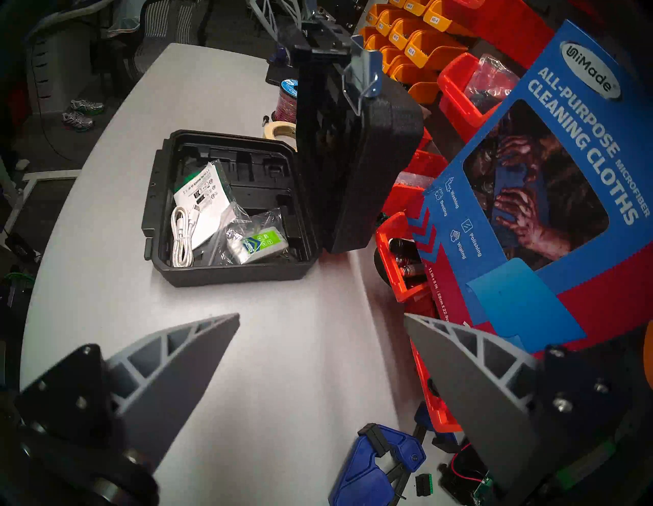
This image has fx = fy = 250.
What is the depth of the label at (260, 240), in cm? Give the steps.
Real span ~ 5.0 cm
Edges: (245, 247), (277, 234)
Span in pixels = sqrt((277 - 245)**2 + (247 - 234)**2) = 35 px
Distance from the camera = focal length * real span / span in pixels = 250 * 5.0 / 35 = 35.7 cm
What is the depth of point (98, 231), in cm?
30.4
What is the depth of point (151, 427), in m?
0.054
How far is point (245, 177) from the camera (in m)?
0.410
